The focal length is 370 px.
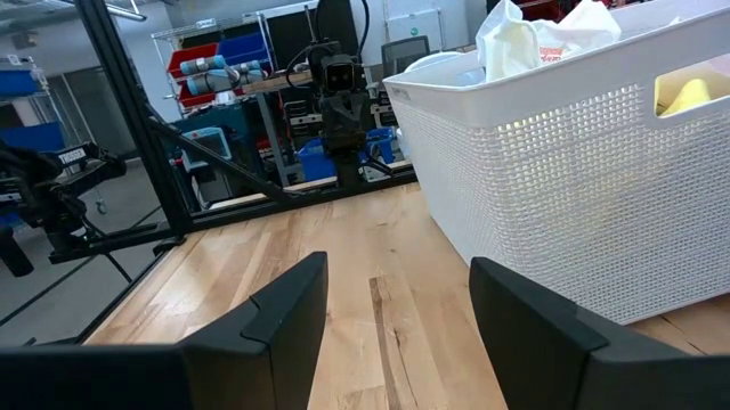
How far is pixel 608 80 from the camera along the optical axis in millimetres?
209

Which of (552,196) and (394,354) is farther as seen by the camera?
(394,354)

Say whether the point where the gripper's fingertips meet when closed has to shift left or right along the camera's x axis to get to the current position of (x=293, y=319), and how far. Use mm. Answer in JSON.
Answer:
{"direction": "left", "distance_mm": 24}

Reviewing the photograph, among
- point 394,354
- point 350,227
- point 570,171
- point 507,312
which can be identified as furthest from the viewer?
point 350,227

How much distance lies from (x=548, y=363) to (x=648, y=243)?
25.4cm

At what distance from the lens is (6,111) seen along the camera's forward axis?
12.213 feet

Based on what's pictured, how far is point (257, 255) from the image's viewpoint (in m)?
0.59

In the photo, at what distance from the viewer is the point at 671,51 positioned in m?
0.21

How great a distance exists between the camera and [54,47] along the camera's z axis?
4048mm

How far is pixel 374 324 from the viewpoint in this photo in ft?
1.22

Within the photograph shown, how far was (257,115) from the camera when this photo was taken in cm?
280.6

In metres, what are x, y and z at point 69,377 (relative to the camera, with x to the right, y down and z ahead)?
(-0.028, 0.016, 0.035)

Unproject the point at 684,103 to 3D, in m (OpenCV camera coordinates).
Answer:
(0.215, -0.070, 0.245)

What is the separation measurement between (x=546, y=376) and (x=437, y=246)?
16.77 inches

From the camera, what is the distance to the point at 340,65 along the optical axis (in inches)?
22.39

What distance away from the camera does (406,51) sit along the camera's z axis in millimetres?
3649

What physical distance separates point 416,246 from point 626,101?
0.32 meters

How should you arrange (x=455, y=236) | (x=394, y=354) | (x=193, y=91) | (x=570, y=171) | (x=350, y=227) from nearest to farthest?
1. (x=570, y=171)
2. (x=394, y=354)
3. (x=455, y=236)
4. (x=350, y=227)
5. (x=193, y=91)

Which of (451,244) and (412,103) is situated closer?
(412,103)

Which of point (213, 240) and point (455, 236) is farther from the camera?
point (213, 240)

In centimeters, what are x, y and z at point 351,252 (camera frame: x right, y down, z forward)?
(-1.9, 6.4, 52.8)

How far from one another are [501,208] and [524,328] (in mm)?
177

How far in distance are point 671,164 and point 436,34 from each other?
180.23 inches

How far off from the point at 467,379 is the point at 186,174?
2777 mm

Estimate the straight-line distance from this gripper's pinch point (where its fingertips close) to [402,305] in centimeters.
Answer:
29.5

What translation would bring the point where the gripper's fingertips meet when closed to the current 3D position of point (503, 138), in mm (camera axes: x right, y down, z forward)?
(72, -60, 109)

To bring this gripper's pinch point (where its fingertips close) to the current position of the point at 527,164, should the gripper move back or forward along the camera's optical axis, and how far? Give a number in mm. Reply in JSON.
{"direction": "forward", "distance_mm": 118}
